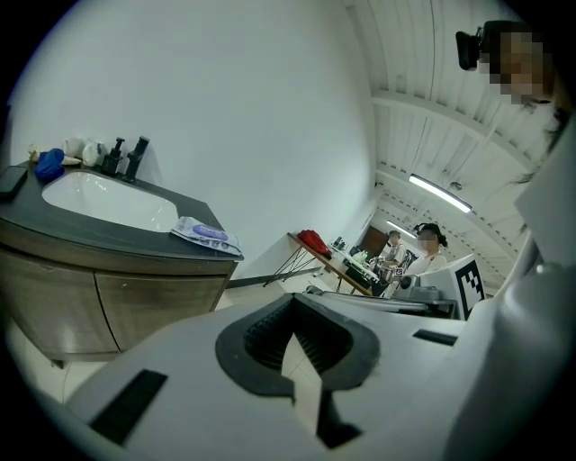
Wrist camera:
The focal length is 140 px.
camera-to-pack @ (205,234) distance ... 0.36 m
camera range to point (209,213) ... 0.59 m
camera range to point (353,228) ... 3.23 m
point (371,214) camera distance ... 3.43 m
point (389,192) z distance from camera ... 3.39 m
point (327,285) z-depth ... 2.61 m
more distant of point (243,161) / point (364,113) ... point (364,113)
